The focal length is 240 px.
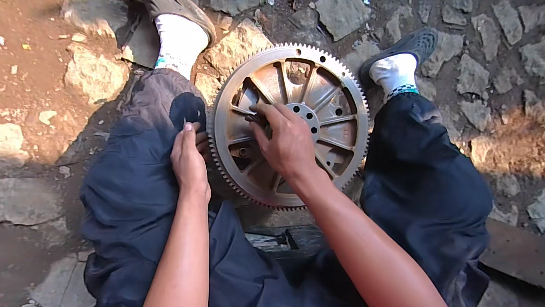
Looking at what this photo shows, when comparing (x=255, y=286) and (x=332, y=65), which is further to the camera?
(x=332, y=65)

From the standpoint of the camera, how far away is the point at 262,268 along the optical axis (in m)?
0.421

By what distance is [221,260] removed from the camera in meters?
0.387

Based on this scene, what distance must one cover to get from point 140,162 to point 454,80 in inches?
39.25

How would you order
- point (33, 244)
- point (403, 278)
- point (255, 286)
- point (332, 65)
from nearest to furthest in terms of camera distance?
point (403, 278), point (255, 286), point (332, 65), point (33, 244)

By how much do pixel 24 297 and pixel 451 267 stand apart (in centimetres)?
97.3

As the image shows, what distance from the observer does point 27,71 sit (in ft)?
2.102

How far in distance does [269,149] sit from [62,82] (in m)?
0.646

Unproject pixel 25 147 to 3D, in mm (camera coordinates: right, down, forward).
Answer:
(-628, -15, 610)

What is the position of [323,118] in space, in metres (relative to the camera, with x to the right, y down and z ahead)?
(0.102, -0.071, 0.483)

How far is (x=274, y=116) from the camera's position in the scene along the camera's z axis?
36.7 cm

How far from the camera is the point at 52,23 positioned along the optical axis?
0.649 m

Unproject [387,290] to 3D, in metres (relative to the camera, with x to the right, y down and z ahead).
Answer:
(0.149, 0.177, 0.310)

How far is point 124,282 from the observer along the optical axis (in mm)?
344

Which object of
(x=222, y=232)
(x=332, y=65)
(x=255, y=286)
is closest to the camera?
(x=255, y=286)

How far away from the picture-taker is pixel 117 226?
352 millimetres

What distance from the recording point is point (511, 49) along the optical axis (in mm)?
881

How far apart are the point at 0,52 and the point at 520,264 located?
5.400ft

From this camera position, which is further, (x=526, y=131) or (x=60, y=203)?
(x=526, y=131)

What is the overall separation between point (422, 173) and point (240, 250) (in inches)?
15.25

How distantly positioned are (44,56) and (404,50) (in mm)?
1017

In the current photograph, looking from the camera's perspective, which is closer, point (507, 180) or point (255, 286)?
point (255, 286)

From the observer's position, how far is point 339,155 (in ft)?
1.668
